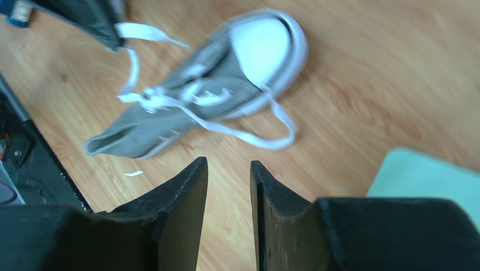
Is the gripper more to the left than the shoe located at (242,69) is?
Yes
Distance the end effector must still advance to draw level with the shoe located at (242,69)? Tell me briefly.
Still 4.1 in.
